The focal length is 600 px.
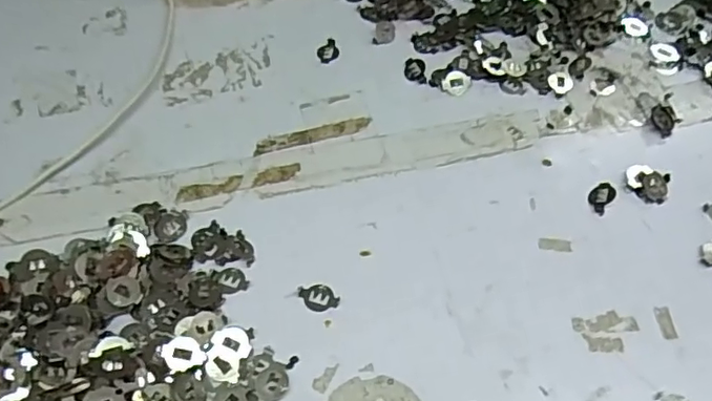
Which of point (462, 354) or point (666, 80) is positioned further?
point (666, 80)

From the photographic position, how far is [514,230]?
360 millimetres

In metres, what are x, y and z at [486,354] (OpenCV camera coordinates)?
(0.069, 0.082, 0.317)

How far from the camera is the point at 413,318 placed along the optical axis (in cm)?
32.7

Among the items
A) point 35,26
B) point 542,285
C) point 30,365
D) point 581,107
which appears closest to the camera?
point 30,365

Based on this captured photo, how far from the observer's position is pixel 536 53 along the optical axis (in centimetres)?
44.3

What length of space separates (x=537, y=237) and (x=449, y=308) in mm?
72

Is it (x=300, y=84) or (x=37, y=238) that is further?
(x=300, y=84)

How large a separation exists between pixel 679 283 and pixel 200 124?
31.3 cm

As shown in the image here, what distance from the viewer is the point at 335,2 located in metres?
0.47

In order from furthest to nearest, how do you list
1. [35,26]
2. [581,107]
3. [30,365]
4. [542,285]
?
1. [35,26]
2. [581,107]
3. [542,285]
4. [30,365]

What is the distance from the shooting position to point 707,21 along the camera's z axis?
0.46 meters

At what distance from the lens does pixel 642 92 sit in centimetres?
42.0

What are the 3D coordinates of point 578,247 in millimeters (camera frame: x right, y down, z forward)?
(131, 28, 353)

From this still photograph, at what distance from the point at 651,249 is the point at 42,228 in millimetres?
361

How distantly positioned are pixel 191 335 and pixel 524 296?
0.18m

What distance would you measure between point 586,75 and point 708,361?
0.688 feet

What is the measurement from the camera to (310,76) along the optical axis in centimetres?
43.2

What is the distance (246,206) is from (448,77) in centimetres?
17.2

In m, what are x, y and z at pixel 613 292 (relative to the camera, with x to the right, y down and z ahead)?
(0.145, 0.052, 0.337)

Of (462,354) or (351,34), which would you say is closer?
(462,354)

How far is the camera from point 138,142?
0.40 m

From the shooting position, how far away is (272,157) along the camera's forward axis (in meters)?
0.39
